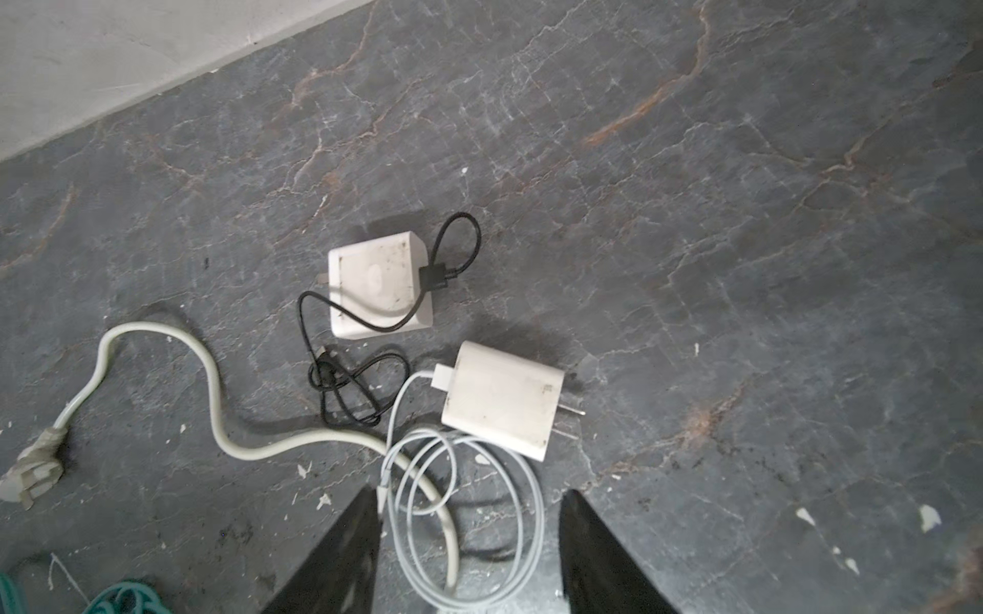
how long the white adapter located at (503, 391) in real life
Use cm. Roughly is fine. I'd put the white adapter located at (503, 391) at 7 cm.
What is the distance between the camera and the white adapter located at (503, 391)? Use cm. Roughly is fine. 19 cm.
